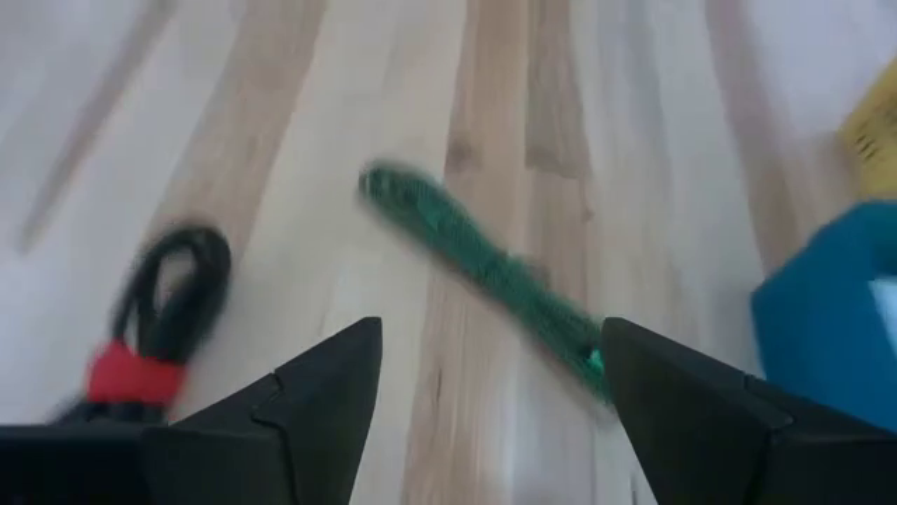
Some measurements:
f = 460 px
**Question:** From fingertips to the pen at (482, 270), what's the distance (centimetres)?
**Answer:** 10.2cm from the fingertips.

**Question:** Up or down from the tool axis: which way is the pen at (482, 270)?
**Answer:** Move down.

